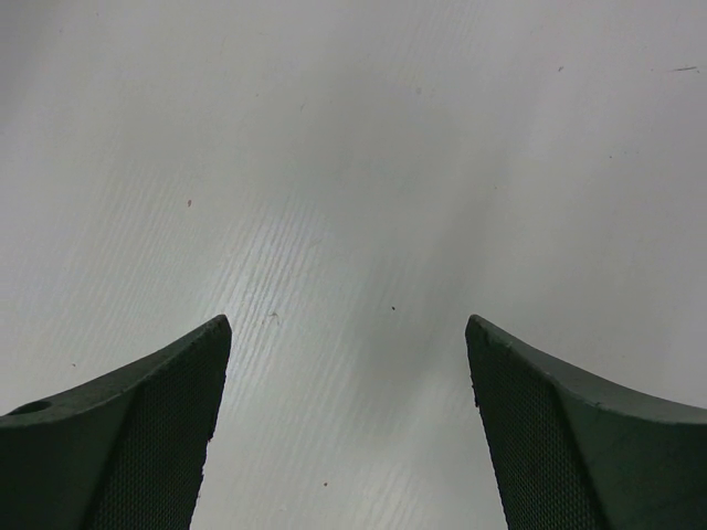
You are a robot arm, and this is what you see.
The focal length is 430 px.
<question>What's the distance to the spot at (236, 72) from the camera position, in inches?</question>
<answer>around 10.0 in</answer>
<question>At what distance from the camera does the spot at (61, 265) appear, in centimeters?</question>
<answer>around 26.0 cm</answer>
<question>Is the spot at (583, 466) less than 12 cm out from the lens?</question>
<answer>yep</answer>
